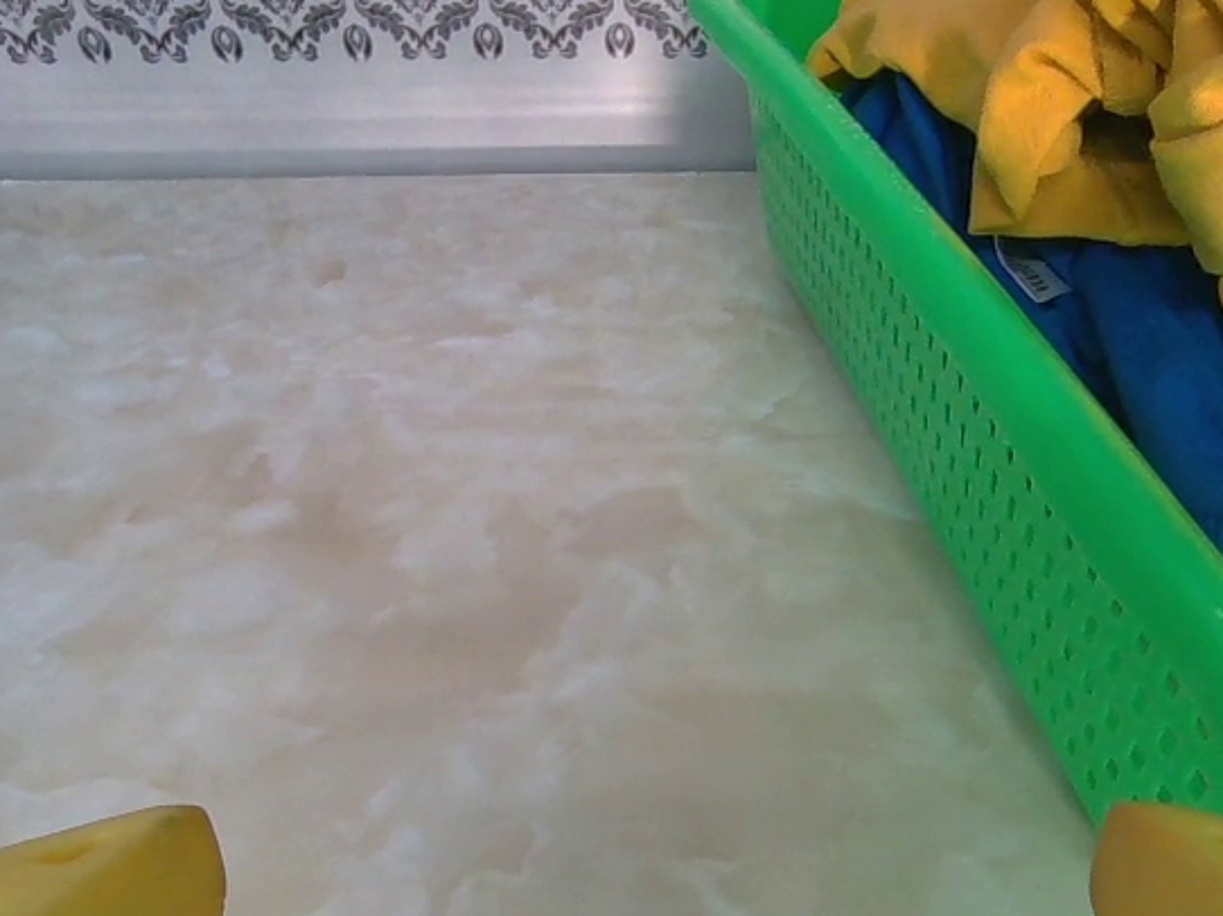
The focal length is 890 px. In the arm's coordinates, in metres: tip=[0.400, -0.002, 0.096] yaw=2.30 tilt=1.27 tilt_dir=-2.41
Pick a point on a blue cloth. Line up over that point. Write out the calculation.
Blue cloth: at (1163, 395)
Where the gripper would land: below the image
Error right in the image ≈ 0.123 m
Error up in the image ≈ 0.130 m
Image right, in the arm's axes = (cos(yaw), sin(yaw)) = (cos(2.30), sin(2.30)) = (-0.666, 0.746)
Image up, in the arm's axes = (-sin(yaw), cos(yaw)) = (-0.746, -0.666)
Move = error right · image right + error up · image up = 0.123 · (-0.666, 0.746) + 0.130 · (-0.746, -0.666) = (-0.179, 0.005) m
Goal = tip + move = (0.400, -0.002) + (-0.179, 0.005) = (0.221, 0.003) m
Distance to move = √((-0.179)² + 0.005²) = 0.179 m
Lined up before moving (within 0.02 m)? 0.179 ≥ 0.02, so no
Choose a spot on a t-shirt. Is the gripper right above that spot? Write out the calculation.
T-shirt: at (1106, 66)
Where the gripper would land: below the image
Error right in the image ≈ 0.098 m
Error up in the image ≈ 0.158 m
Image right, in the arm's axes = (cos(yaw), sin(yaw)) = (cos(2.30), sin(2.30)) = (-0.666, 0.746)
Image up, in the arm's axes = (-sin(yaw), cos(yaw)) = (-0.746, -0.666)
Move = error right · image right + error up · image up = 0.098 · (-0.666, 0.746) + 0.158 · (-0.746, -0.666) = (-0.183, -0.032) m
Goal = tip + move = (0.400, -0.002) + (-0.183, -0.032) = (0.217, -0.034) m
Distance to move = √((-0.183)² + (-0.032)²) = 0.186 m
Lined up (within 0.02 m)? 0.186 ≥ 0.02, so no
